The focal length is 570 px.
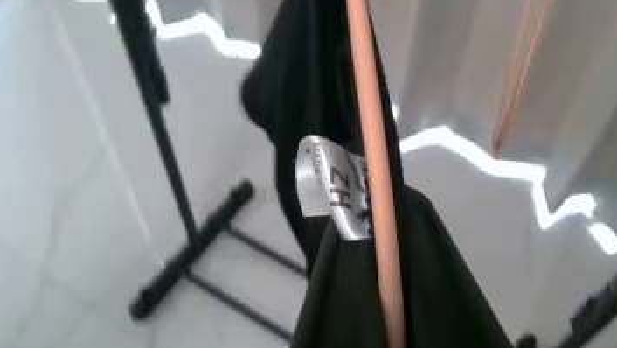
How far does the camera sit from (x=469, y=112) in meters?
1.364

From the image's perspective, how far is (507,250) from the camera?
4.112 feet

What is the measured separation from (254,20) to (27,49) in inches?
25.36

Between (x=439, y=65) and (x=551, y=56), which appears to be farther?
(x=439, y=65)

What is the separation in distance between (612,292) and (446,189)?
757 millimetres

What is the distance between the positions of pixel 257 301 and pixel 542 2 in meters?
0.808

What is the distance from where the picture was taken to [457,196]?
1.338 meters

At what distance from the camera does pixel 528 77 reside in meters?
1.191

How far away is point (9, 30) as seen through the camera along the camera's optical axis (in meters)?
1.665

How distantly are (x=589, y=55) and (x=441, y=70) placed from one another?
0.331 m

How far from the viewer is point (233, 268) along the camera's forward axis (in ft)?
4.035

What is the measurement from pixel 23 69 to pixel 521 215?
135.6 centimetres

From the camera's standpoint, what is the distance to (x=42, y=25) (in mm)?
1679

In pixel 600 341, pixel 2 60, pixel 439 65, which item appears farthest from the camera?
pixel 2 60

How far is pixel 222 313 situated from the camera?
116.6 centimetres

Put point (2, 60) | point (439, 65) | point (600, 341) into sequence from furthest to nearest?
1. point (2, 60)
2. point (439, 65)
3. point (600, 341)

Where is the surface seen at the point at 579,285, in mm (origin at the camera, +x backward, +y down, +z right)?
(-1199, 245, 595)

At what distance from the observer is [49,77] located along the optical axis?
1561 millimetres

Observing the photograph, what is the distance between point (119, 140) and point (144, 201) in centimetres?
20.3

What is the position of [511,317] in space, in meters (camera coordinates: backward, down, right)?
(-1.157, 0.302, 0.429)

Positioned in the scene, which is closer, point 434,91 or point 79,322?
point 79,322

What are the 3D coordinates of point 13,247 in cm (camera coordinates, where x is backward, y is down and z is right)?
(-125.5, 16.3, -64.8)

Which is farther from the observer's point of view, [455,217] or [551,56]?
[455,217]
